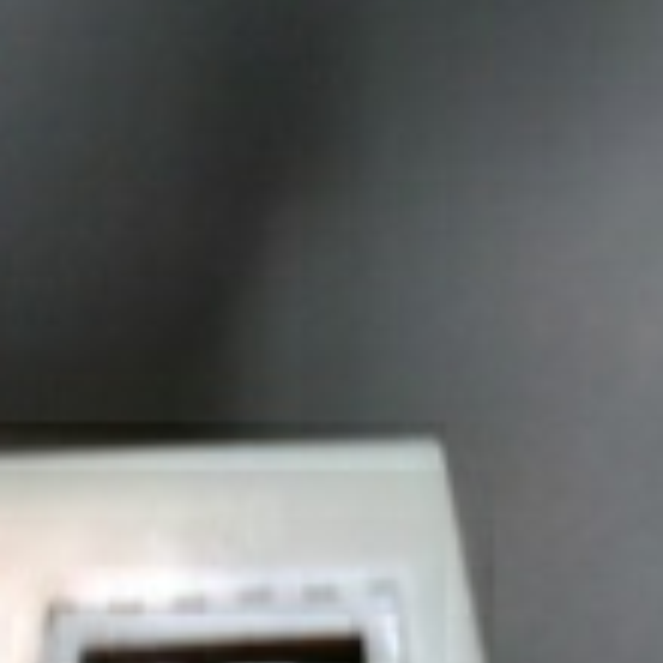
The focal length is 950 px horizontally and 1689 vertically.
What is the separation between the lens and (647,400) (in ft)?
0.405

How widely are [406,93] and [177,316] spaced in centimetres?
3.2

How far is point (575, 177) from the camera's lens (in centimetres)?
11.6

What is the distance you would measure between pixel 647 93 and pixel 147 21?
0.193ft

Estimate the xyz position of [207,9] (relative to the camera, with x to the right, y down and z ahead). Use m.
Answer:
(-0.014, -0.021, 0.108)

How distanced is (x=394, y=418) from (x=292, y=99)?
0.027 metres

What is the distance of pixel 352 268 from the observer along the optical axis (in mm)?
117

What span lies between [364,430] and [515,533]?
0.073ft

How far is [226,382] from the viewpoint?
119 mm

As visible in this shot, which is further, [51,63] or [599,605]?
[599,605]

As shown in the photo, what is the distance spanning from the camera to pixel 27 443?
0.119 m

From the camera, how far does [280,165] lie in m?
0.113

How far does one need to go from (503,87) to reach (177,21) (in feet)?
0.125

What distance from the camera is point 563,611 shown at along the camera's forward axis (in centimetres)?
13.0

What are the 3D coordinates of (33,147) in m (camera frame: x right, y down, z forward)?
(-0.035, -0.012, 0.111)

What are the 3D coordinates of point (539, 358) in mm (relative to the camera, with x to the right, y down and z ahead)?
(26, 2, 121)

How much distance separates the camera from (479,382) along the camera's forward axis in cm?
12.1

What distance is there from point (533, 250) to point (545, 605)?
0.029 metres

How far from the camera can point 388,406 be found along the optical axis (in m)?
0.121
